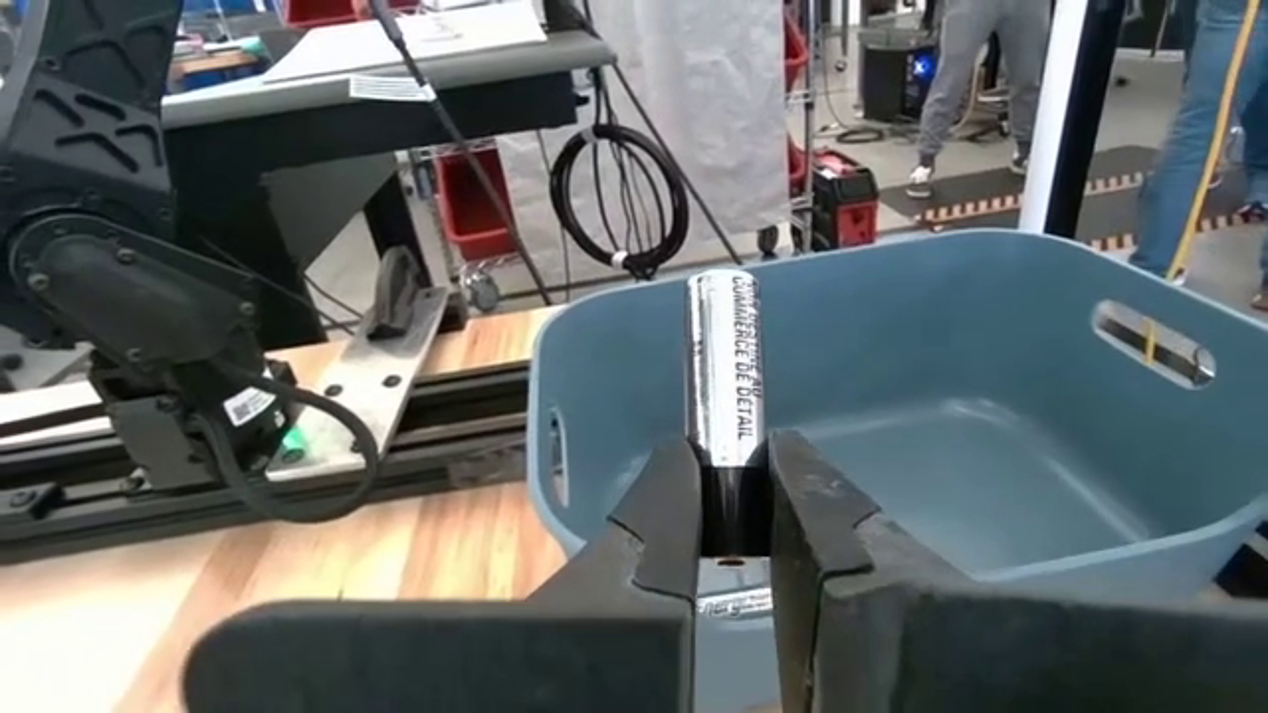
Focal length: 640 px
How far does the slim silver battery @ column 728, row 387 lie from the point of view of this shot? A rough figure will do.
4 in
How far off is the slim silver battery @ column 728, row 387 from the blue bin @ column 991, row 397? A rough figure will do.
8 in
